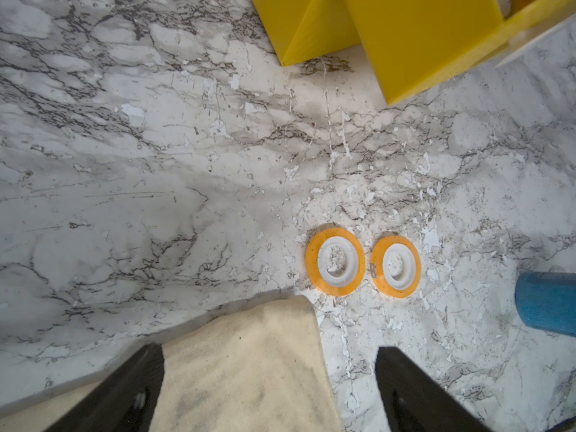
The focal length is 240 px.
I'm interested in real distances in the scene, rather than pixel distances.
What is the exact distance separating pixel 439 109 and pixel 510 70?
0.167 m

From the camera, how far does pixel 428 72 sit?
13.6 centimetres

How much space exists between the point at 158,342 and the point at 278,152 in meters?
0.162

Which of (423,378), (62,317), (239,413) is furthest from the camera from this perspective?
(239,413)

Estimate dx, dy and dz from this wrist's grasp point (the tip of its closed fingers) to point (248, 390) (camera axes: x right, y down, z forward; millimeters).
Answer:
(-21, 64, 73)

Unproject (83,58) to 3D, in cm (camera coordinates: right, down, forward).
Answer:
(-14.2, -10.3, 15.9)

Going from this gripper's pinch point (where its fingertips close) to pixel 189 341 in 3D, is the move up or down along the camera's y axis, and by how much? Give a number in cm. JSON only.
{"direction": "down", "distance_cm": 2.5}

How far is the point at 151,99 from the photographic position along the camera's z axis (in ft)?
0.568

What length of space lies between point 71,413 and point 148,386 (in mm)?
28

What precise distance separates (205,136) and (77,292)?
0.131m

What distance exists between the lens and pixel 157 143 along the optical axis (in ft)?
0.562

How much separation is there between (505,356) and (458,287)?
9.7 centimetres

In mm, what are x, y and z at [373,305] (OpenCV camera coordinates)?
(77, 76, 226)

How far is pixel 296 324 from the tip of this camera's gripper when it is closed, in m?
0.089

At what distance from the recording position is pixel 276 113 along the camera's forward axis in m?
0.213

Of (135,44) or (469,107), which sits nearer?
(135,44)

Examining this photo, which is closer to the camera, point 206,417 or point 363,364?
point 206,417

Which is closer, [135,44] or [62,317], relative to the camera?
[62,317]

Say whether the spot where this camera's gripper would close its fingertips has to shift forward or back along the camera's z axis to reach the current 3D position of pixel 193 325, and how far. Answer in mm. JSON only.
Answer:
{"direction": "forward", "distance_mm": 71}

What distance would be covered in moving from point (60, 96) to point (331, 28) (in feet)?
0.662

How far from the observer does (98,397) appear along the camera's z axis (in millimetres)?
64

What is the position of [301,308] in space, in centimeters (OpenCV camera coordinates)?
(0.9, 6.4, 17.9)

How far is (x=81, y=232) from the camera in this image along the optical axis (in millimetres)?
146

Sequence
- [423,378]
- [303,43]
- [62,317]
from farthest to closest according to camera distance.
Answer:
[303,43] → [62,317] → [423,378]

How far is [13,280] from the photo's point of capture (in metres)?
0.130

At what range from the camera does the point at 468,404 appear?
25.5 centimetres

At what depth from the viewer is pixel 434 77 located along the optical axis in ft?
0.479
